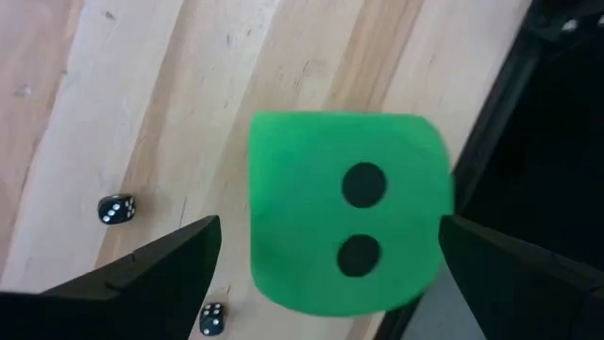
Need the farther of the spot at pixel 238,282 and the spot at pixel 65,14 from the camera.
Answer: the spot at pixel 238,282
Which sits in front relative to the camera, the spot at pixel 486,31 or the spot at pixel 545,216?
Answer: the spot at pixel 486,31
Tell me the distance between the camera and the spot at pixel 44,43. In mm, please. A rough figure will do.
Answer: 155 mm
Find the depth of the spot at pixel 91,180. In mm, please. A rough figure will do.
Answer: 171 mm
